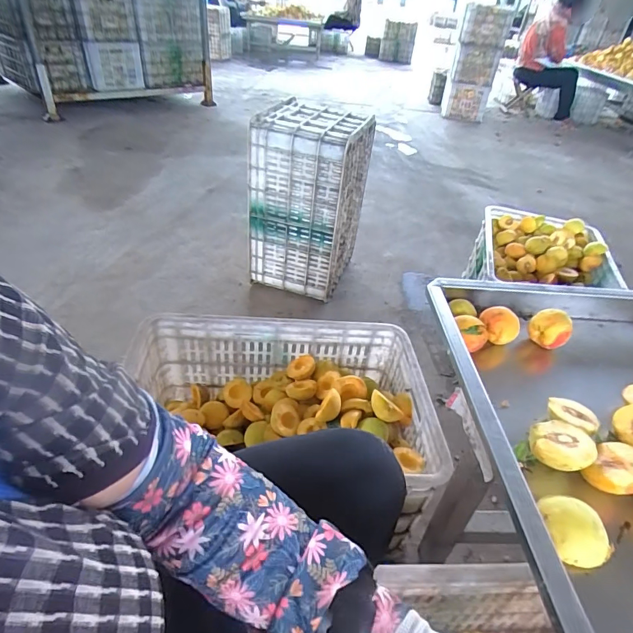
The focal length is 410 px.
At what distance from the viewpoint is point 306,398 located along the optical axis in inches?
30.96

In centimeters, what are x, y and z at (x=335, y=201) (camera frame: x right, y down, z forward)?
(5.0, -30.4, 108.6)

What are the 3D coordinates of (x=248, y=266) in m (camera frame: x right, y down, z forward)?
(-0.221, -0.162, 1.341)

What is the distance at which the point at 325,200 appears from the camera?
3.593ft

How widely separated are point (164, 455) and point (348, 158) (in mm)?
907

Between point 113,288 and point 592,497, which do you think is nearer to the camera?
point 592,497

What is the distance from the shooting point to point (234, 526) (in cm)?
30.6

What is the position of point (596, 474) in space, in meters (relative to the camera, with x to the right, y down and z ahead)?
(0.307, 0.173, 0.450)

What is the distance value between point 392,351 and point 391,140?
7.115 ft

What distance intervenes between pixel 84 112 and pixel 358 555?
9.304 feet

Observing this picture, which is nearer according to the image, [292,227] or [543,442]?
[543,442]

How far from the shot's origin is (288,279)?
1291mm

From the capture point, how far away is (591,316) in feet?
2.344

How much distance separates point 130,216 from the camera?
1616 millimetres

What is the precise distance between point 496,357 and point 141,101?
2562 mm

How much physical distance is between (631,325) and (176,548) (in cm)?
80.1

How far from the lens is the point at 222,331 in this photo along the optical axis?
817 millimetres

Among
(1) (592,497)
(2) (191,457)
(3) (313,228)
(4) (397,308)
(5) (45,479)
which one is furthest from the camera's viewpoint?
(4) (397,308)

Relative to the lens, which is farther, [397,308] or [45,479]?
[397,308]

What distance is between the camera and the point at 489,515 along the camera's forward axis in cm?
70.1

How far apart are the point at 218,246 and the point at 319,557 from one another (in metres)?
1.295

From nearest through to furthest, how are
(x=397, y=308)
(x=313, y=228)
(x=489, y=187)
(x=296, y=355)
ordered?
(x=296, y=355) < (x=313, y=228) < (x=397, y=308) < (x=489, y=187)

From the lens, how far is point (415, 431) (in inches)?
28.57
